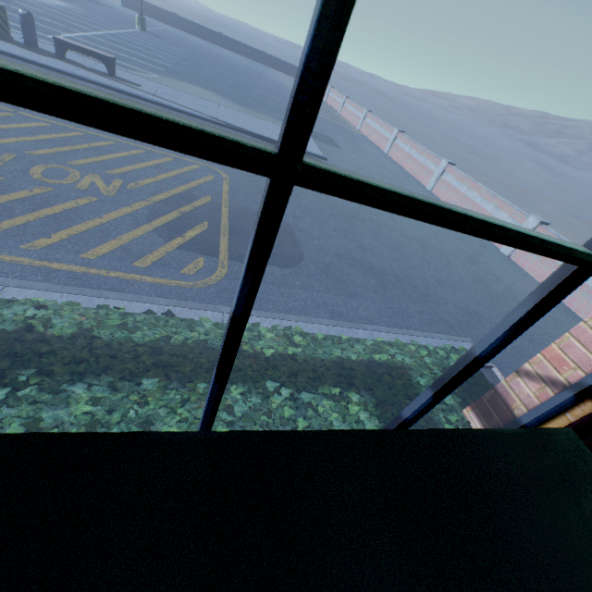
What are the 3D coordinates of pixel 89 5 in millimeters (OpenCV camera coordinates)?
(-18738, -26367, 26828)

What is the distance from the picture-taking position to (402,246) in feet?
27.5

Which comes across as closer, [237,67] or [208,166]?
[208,166]

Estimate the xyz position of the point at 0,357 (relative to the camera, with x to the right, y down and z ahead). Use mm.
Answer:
(-1684, 350, 1687)

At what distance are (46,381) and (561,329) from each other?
33.8ft

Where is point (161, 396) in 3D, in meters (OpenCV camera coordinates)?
(-0.83, 0.62, 1.83)

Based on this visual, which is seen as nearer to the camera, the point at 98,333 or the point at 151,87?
the point at 98,333

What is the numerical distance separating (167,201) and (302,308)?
359 centimetres

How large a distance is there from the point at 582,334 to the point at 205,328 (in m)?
2.57

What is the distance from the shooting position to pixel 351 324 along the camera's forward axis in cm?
477

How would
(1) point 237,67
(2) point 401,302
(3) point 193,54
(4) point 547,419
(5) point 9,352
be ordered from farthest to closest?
1. (1) point 237,67
2. (3) point 193,54
3. (2) point 401,302
4. (4) point 547,419
5. (5) point 9,352

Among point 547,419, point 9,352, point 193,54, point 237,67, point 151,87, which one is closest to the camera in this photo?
point 9,352

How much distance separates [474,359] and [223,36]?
182ft

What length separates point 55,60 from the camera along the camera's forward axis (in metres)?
10.2

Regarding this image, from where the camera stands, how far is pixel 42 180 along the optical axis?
5070 millimetres

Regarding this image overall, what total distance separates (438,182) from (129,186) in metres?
14.5

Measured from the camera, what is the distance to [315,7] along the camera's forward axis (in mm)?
498

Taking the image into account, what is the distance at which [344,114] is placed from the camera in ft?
90.4

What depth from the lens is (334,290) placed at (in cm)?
555

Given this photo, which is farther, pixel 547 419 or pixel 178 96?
pixel 178 96

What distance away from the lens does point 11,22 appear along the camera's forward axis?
1253 centimetres

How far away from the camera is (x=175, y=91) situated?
12656 millimetres

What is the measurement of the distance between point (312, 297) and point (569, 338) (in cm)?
357
